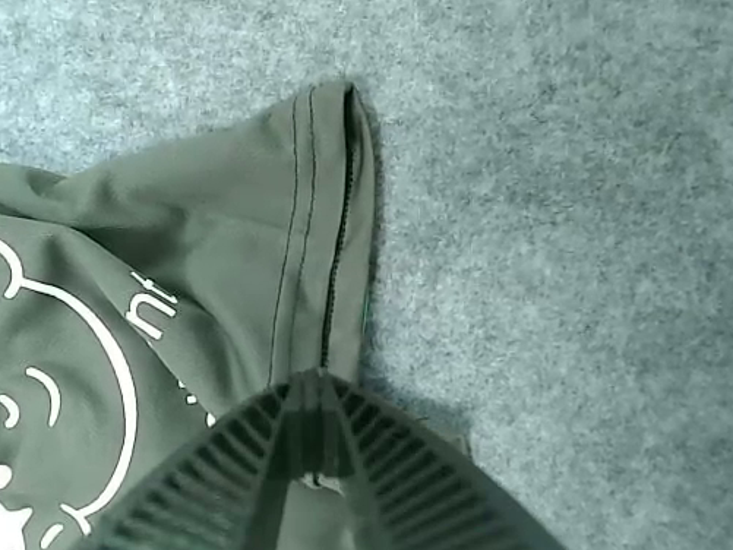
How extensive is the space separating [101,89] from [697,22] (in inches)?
8.33

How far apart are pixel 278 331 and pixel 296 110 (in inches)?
2.97

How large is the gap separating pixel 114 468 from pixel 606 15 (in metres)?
0.226

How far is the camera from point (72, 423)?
0.214m

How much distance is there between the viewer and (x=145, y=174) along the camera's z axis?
0.227 meters

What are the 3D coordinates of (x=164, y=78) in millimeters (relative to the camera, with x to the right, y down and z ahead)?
(-74, -72, 240)

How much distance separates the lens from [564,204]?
237mm

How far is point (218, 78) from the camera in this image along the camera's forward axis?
0.239 metres

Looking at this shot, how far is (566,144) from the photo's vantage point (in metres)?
0.235

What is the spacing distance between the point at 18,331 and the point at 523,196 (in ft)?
0.579

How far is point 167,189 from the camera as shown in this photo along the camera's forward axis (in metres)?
0.229

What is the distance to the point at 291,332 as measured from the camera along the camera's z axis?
8.71 inches

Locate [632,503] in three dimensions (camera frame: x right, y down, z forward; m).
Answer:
(0.098, 0.084, 0.245)

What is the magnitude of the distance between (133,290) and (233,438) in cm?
11.8

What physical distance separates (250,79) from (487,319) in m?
0.122

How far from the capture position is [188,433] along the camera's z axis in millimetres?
222

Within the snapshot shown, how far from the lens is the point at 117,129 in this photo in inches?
9.53

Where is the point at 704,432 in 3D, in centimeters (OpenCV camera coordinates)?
(12.2, 5.7, 24.2)
